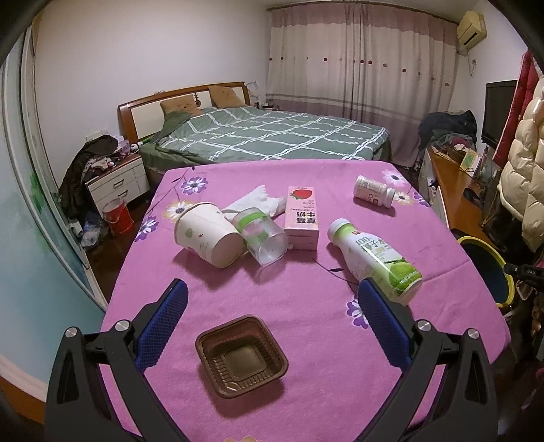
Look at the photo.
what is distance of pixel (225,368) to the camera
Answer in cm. It's 17.0 centimetres away.
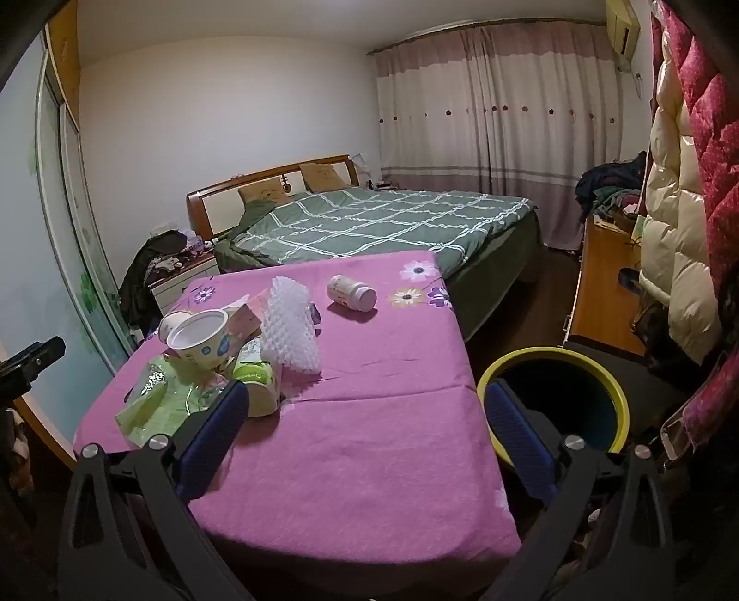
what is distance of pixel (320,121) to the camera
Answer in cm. It's 271.5 centimetres away.
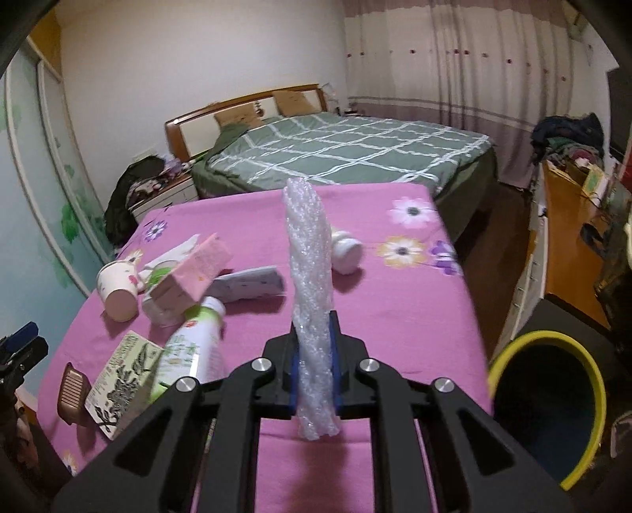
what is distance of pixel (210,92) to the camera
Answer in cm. It's 184.4 centimetres away.
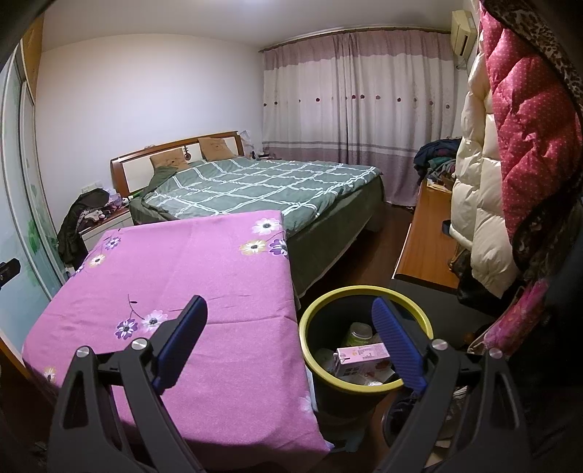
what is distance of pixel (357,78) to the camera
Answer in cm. It's 236.6 centimetres away.
